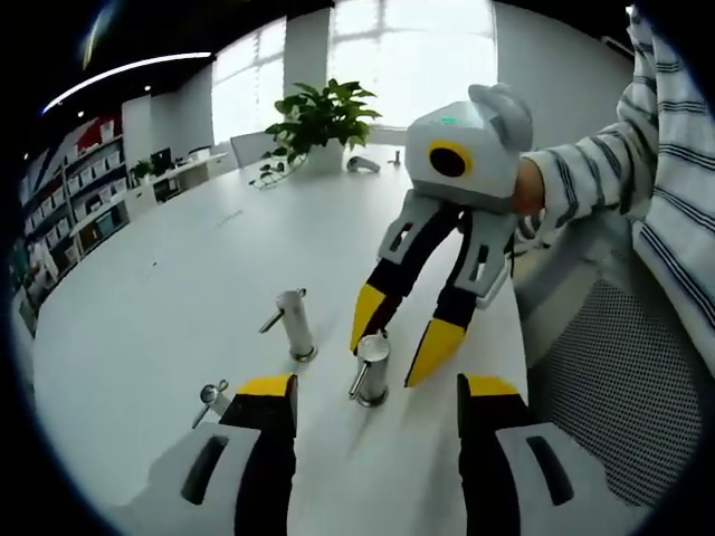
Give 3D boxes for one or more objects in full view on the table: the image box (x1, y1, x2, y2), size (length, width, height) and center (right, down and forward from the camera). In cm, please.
- silver metal cylinder: [349, 333, 390, 408]; [2.6, 2.0, 6.6]; [0.7, 7.6, 14.9] cm
- silver metal cylinder: [277, 290, 316, 362]; [2.0, 1.8, 6.7]; [-4.9, 5.1, 18.4] cm

